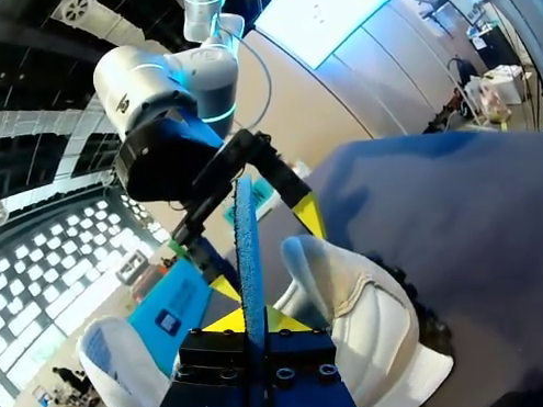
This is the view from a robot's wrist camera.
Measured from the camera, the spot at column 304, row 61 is 1.616 m away.
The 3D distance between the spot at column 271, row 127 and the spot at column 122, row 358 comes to 2.081 m.
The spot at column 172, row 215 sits 2.545 m from the camera.
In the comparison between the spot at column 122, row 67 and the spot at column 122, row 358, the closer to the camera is the spot at column 122, row 358.
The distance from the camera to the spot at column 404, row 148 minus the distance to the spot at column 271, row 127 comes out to -1.642 m.
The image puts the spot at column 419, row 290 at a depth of 0.152 m.
